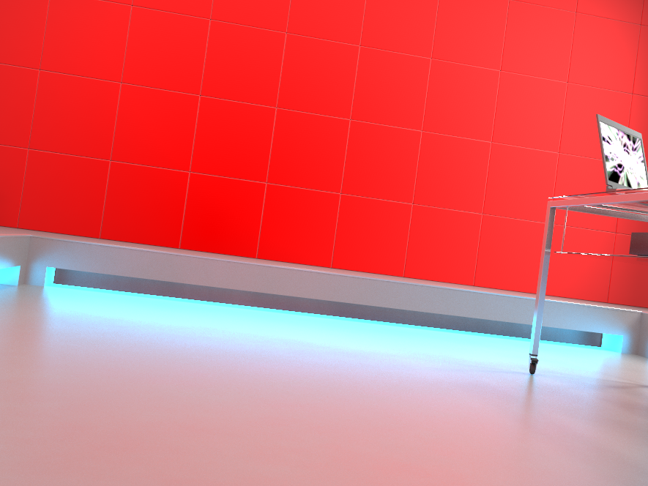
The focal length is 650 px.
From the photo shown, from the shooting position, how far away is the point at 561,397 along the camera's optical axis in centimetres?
214

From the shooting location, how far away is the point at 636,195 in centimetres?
204

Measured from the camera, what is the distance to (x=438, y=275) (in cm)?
445

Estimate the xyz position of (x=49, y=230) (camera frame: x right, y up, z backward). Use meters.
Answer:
(-1.72, 0.08, -4.01)

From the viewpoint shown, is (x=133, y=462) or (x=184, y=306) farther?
(x=184, y=306)

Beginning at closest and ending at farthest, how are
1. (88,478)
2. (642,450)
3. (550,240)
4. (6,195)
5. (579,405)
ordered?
1. (88,478)
2. (642,450)
3. (579,405)
4. (550,240)
5. (6,195)

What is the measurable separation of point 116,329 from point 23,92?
2392mm

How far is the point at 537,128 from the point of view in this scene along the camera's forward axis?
14.9 ft

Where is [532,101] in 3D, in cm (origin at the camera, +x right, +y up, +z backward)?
(145, 99, -454)

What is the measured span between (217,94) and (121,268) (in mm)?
1429

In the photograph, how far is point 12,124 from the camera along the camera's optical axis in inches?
156

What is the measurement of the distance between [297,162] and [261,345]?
6.98ft

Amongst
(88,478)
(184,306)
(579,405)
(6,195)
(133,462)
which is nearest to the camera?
(88,478)

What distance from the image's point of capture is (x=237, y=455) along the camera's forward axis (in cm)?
114

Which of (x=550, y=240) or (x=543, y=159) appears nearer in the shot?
(x=550, y=240)

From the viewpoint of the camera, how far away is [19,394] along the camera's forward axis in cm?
132

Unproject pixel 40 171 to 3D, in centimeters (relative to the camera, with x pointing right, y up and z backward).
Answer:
(-177, 45, -399)

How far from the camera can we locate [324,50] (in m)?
4.29

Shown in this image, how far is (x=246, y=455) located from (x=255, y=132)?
3274 mm

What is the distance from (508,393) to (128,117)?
9.81ft

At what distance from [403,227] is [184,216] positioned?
146cm

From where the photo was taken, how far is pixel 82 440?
1.11 meters

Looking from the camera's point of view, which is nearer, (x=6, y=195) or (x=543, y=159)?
(x=6, y=195)
